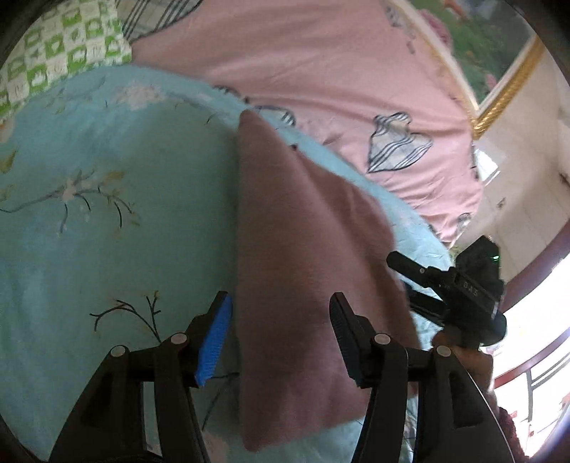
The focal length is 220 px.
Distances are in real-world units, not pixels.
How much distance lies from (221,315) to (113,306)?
9.4cm

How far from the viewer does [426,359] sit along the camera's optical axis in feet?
0.210

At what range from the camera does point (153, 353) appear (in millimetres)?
68

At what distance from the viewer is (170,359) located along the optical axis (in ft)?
0.205

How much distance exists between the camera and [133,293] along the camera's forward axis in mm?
131

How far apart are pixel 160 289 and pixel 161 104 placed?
236mm

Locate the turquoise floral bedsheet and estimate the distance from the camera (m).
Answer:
[107,214], 0.143 m

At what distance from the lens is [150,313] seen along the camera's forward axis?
13.1 centimetres

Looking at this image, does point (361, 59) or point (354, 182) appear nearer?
point (361, 59)

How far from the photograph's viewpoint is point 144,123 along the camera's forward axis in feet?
0.640

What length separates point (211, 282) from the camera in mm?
170

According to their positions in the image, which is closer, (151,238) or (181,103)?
(151,238)

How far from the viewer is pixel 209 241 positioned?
7.37 inches

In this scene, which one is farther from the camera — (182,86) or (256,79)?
(256,79)

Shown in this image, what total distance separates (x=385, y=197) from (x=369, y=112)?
0.685ft

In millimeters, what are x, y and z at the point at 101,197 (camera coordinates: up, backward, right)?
(37, -145, -161)

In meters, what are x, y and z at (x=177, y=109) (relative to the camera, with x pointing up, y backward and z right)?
(0.169, -0.229, -0.137)

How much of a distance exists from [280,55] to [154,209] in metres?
0.310
